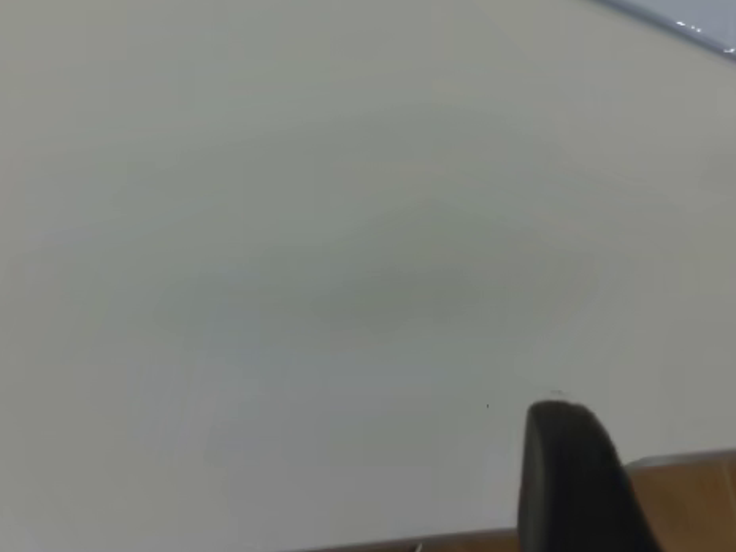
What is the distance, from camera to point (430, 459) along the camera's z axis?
444mm

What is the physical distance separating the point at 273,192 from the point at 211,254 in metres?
0.046

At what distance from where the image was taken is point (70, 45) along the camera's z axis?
21.21 inches

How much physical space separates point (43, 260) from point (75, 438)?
0.094 m

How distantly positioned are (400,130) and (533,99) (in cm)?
7.3

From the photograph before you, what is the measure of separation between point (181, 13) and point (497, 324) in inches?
9.92

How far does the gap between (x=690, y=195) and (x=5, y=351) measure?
345mm

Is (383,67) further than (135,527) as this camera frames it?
Yes

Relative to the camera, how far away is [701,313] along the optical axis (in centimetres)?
46.7

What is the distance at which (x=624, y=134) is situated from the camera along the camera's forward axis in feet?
1.660

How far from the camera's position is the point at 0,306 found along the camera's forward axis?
0.478m

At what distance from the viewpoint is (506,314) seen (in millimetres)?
470

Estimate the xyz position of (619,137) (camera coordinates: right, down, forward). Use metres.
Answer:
(0.129, -0.072, 0.505)

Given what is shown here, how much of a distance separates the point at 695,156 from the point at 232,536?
0.294m

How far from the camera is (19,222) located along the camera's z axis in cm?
49.6

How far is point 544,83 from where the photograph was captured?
1.703 ft

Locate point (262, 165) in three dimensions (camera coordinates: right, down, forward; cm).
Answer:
(-5.5, -5.8, 50.5)

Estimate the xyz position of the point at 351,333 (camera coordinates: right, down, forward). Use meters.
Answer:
(-0.008, 0.028, 0.468)

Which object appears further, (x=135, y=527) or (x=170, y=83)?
(x=170, y=83)

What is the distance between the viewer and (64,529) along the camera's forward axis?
436mm
